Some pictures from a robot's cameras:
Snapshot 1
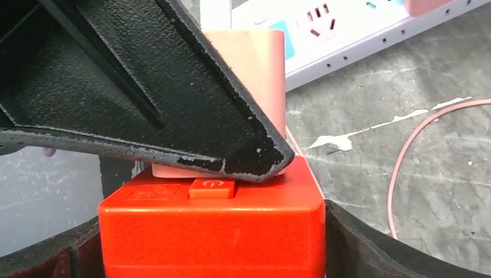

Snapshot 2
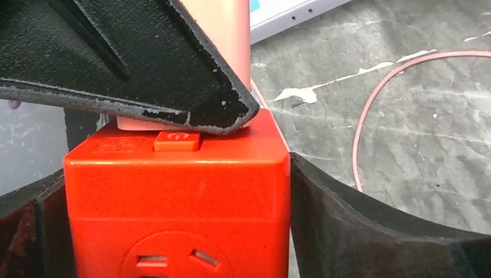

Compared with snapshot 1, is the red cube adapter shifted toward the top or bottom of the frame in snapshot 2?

top

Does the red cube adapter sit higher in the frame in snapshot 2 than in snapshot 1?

yes

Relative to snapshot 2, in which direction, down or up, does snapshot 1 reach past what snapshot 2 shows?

up

